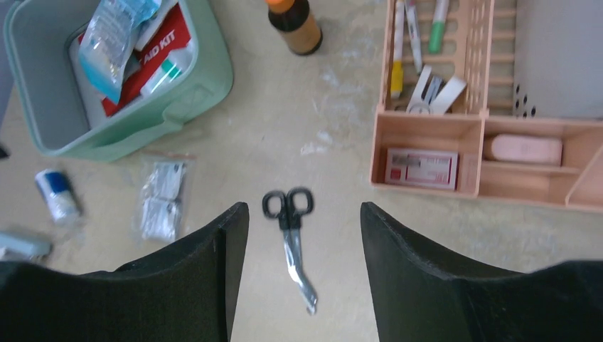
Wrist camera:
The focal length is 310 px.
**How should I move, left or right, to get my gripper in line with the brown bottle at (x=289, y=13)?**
Left

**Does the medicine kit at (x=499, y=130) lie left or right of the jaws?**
Right

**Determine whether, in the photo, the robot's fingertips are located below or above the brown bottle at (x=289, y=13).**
Below

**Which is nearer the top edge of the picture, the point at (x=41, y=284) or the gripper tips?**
The gripper tips

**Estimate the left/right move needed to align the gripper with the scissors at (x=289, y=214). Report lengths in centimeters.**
Left 2 cm

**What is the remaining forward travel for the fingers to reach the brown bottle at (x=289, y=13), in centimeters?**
~23 cm

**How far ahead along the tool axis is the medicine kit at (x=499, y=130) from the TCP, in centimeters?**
~11 cm

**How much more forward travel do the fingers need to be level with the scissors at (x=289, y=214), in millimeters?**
~111 mm

